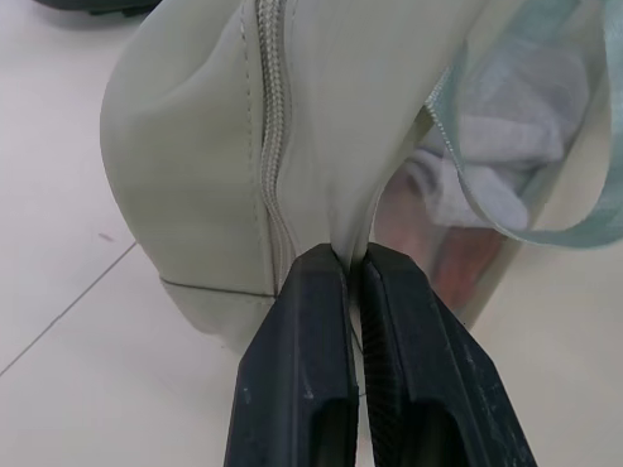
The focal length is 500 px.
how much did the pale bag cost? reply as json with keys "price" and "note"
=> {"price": null, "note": "can't tell the price from the photo"}
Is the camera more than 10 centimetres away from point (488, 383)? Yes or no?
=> No
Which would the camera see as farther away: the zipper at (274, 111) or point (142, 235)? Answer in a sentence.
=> Point (142, 235), it's more distant.
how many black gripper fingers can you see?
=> two fingers
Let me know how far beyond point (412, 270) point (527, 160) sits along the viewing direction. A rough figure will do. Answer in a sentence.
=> It's 17 centimetres deeper.
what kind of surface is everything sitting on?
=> it's a smooth, whitish surface with a thin dark line running across it.
